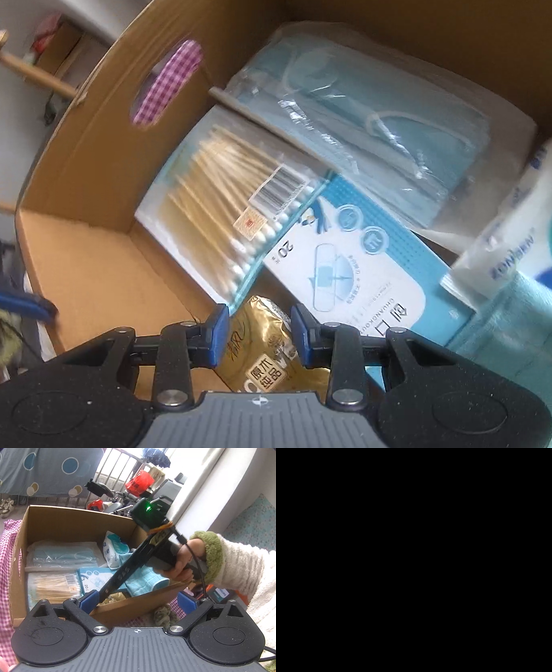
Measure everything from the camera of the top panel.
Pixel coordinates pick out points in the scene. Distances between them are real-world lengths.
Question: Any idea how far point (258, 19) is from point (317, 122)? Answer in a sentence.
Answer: The vector from point (258, 19) to point (317, 122) has a length of 12.1 cm.

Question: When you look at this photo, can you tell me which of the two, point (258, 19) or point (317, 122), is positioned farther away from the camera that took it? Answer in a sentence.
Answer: Of point (258, 19) and point (317, 122), the one farther from the camera is point (258, 19).

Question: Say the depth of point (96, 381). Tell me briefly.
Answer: The range from the camera to point (96, 381) is 5.6 cm.

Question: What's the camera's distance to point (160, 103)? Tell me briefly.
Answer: Point (160, 103) has a depth from the camera of 20.3 cm.

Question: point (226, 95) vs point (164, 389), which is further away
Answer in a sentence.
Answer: In this photo, of point (226, 95) and point (164, 389), the more distant one is point (226, 95).

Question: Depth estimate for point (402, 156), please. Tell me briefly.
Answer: From the lens, point (402, 156) is about 15.2 cm away.

